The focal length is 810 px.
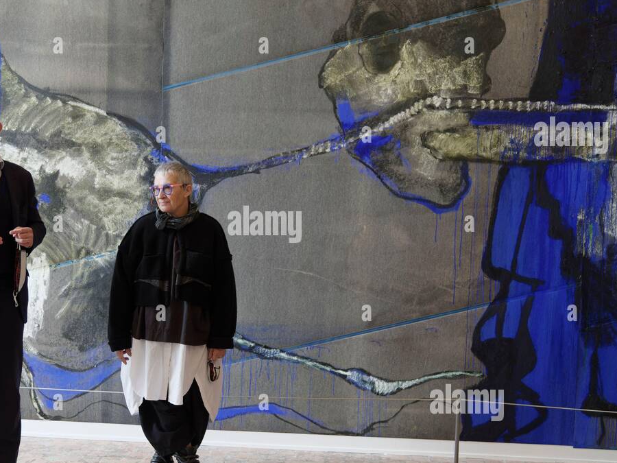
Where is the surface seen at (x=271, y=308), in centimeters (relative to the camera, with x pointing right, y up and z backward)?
(-23, -47, -499)

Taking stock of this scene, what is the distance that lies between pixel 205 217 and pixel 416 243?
144 cm

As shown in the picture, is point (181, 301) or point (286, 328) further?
point (286, 328)

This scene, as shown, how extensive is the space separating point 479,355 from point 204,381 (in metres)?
1.78

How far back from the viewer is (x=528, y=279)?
4.92m

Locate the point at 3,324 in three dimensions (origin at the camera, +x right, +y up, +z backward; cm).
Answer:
(-149, -45, -386)

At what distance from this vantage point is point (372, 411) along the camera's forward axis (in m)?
4.96

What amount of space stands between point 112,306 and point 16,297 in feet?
1.52

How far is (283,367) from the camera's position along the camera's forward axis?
196 inches

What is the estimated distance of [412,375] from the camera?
4946mm

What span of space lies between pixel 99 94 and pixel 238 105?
891 mm

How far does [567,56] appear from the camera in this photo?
491cm

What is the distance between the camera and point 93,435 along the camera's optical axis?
16.4 feet

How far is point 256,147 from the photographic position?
4.98 m

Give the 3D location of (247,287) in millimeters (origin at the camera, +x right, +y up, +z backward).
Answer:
(-376, -344, -4998)

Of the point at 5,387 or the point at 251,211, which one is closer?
the point at 5,387

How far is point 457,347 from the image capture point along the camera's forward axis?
494cm

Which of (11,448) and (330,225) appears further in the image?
(330,225)

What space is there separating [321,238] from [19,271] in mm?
1857

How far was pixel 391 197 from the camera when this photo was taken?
195 inches

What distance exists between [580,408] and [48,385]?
3.29m
